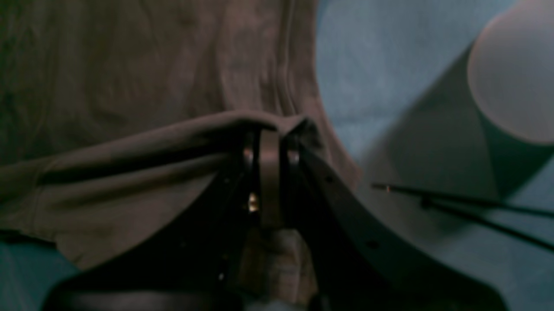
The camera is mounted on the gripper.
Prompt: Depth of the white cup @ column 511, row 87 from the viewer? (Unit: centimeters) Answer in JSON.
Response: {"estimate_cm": 14.9}

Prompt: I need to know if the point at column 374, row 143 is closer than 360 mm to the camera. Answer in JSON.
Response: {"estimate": true}

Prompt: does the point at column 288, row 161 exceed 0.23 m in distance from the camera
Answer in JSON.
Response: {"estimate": false}

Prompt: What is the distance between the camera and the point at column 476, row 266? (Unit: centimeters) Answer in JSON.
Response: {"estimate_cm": 14.8}

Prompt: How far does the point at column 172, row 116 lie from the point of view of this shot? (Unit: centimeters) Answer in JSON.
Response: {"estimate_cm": 16.3}

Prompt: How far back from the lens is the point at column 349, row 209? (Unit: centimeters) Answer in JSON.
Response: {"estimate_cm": 6.9}

